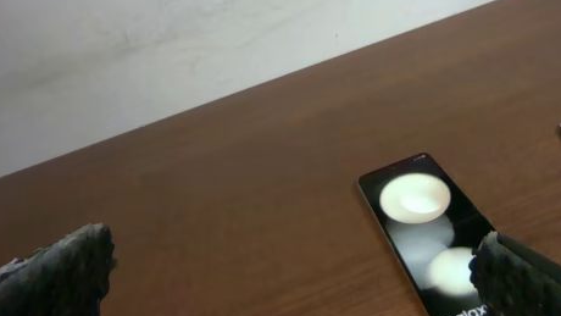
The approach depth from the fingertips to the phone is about 15.9 centimeters.
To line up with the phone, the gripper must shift right.
